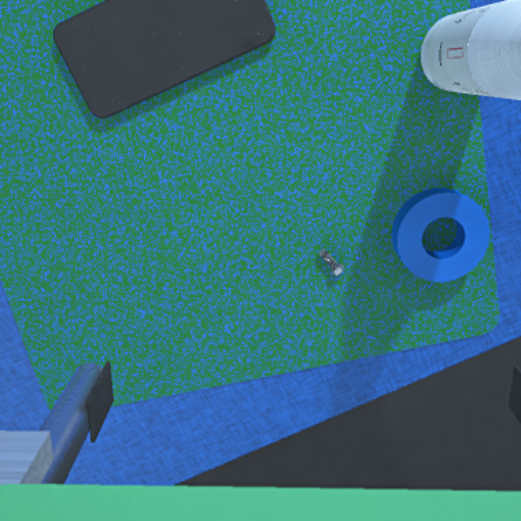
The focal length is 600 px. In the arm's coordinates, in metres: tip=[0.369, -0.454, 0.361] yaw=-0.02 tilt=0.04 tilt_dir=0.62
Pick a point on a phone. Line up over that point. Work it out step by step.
Phone: pixel (156, 43)
Where the gripper would land: (272, 175)
Offset right in the picture ≈ -0.079 m
Offset up in the picture ≈ 0.091 m
Picture right, in the arm's axes = (cos(yaw), sin(yaw)) = (cos(-0.02), sin(-0.02)) = (1.000, -0.020)
Picture up, in the arm's axes = (-sin(yaw), cos(yaw)) = (0.020, 1.000)
Move = offset right * picture right + offset up * picture up = -0.079 * (1.000, -0.020) + 0.091 * (0.020, 1.000) = (-0.077, 0.093) m
New position = tip + move = (0.369, -0.454) + (-0.077, 0.093) = (0.292, -0.361) m
Distance to move = sqrt((-0.077)^2 + 0.093^2) = 0.121 m
Lined up before moving (within 0.02 m)? 0.121 >= 0.02, so no
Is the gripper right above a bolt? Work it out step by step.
Bolt: pixel (332, 262)
Where the gripper would land: (272, 175)
Offset right in the picture ≈ 0.046 m
Offset up in the picture ≈ -0.065 m
Picture right, in the arm's axes = (cos(yaw), sin(yaw)) = (cos(-0.02), sin(-0.02)) = (1.000, -0.020)
Picture up, in the arm's axes = (-sin(yaw), cos(yaw)) = (0.020, 1.000)
Move = offset right * picture right + offset up * picture up = 0.046 * (1.000, -0.020) + (-0.065) * (0.020, 1.000) = (0.045, -0.066) m
New position = tip + move = (0.369, -0.454) + (0.045, -0.066) = (0.414, -0.520) m
Distance to move = sqrt(0.045^2 + (-0.066)^2) = 0.080 m
Lined up (within 0.02 m)? 0.080 >= 0.02, so no
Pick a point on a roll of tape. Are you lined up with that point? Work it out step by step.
Roll of tape: pixel (457, 251)
Where the gripper would land: (272, 175)
Offset right in the picture ≈ 0.137 m
Offset up in the picture ≈ -0.054 m
Picture right, in the arm's axes = (cos(yaw), sin(yaw)) = (cos(-0.02), sin(-0.02)) = (1.000, -0.020)
Picture up, in the arm's axes = (-sin(yaw), cos(yaw)) = (0.020, 1.000)
Move = offset right * picture right + offset up * picture up = 0.137 * (1.000, -0.020) + (-0.054) * (0.020, 1.000) = (0.136, -0.057) m
New position = tip + move = (0.369, -0.454) + (0.136, -0.057) = (0.505, -0.511) m
Distance to move = sqrt(0.136^2 + (-0.057)^2) = 0.147 m
Lined up (within 0.02 m)? 0.147 >= 0.02, so no
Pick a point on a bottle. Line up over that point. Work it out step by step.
Bottle: pixel (513, 48)
Where the gripper would land: (272, 175)
Offset right in the picture ≈ 0.112 m
Offset up in the picture ≈ 0.085 m
Picture right, in the arm's axes = (cos(yaw), sin(yaw)) = (cos(-0.02), sin(-0.02)) = (1.000, -0.020)
Picture up, in the arm's axes = (-sin(yaw), cos(yaw)) = (0.020, 1.000)
Move = offset right * picture right + offset up * picture up = 0.112 * (1.000, -0.020) + 0.085 * (0.020, 1.000) = (0.114, 0.083) m
New position = tip + move = (0.369, -0.454) + (0.114, 0.083) = (0.483, -0.371) m
Distance to move = sqrt(0.114^2 + 0.083^2) = 0.141 m
Lined up before moving (within 0.02 m)? 0.141 >= 0.02, so no
